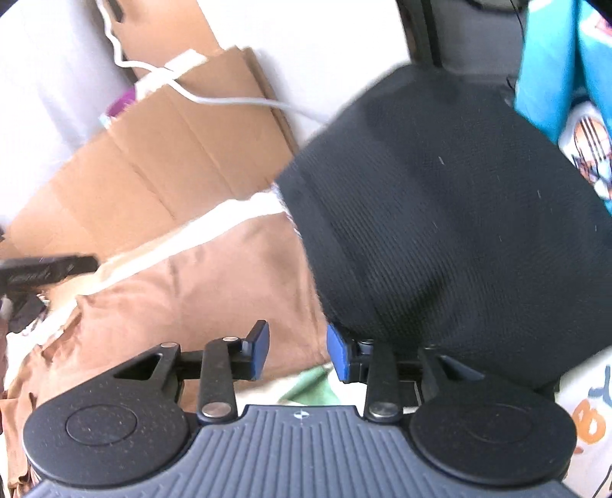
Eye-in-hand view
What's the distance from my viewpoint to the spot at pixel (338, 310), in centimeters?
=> 12.8 cm
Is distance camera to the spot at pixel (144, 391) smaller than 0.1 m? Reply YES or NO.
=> YES
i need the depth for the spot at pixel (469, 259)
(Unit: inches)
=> 4.4 in
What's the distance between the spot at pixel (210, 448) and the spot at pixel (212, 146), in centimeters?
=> 27.1 cm
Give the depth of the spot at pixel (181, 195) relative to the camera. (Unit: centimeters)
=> 29.9 cm
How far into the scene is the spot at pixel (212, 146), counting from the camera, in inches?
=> 10.1 in
